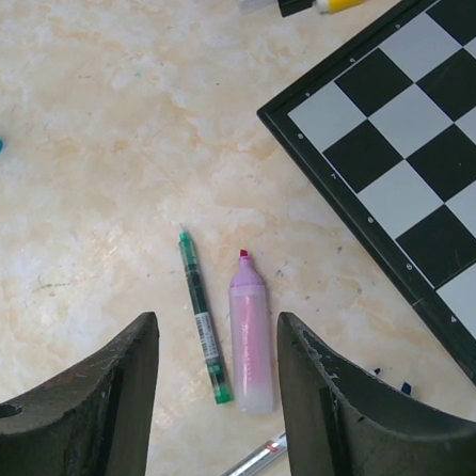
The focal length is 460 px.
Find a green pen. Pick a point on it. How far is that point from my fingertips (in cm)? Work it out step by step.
Where the fingertips would meet: at (218, 323), depth ≈ 14.9 cm
Green pen: at (191, 267), depth ≈ 31.3 cm
Forward = object depth − fingertip depth = 31.3 − 14.9 = 16.4 cm
Right of the fingertips ≈ -2.3 cm
Down from the fingertips ≈ -1.5 cm
Total distance = √(forward² + right² + down²) = √(16.4² + (-2.3)² + (-1.5)²) = 16.6 cm
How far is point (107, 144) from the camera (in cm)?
35.7
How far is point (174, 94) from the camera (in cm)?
35.0
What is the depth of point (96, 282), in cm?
33.7
